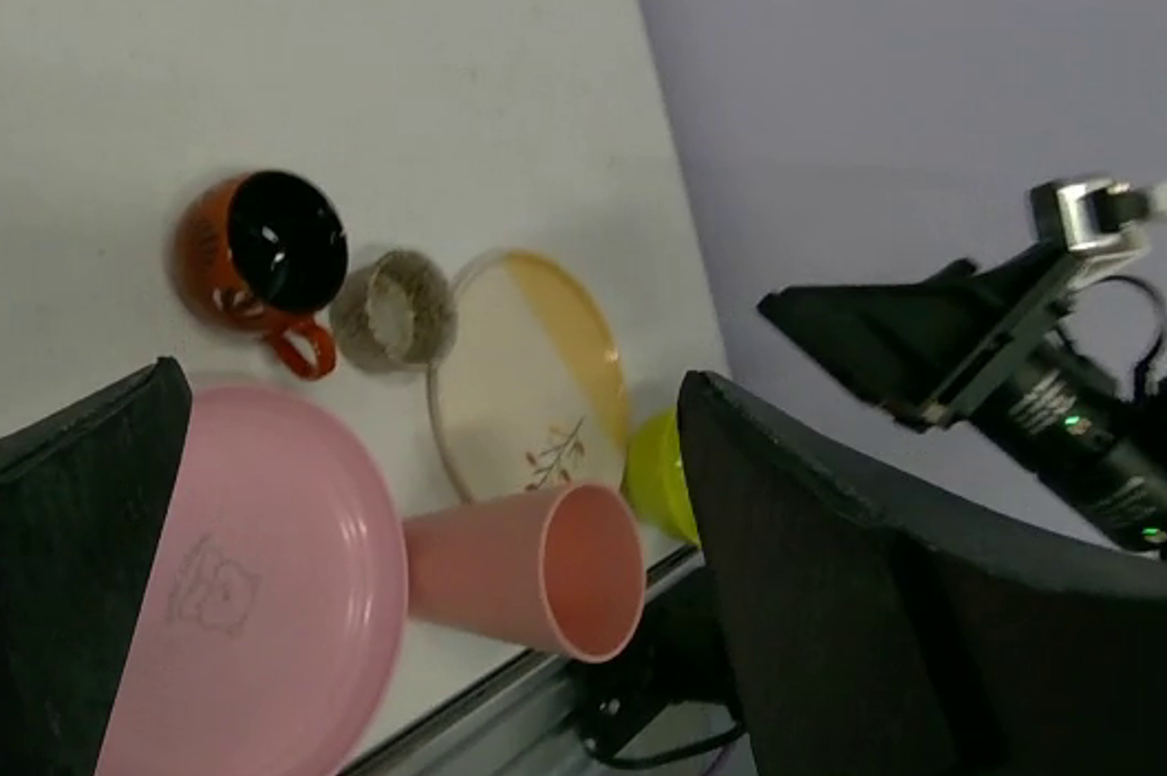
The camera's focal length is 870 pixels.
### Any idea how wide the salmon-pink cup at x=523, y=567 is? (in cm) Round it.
7 cm

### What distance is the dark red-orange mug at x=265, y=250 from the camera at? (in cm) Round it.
46 cm

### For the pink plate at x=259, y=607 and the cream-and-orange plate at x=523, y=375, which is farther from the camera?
the cream-and-orange plate

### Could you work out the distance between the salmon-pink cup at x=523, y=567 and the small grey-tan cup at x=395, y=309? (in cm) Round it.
19 cm

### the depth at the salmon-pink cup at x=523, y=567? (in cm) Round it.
41 cm

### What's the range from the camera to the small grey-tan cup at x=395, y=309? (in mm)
533 mm

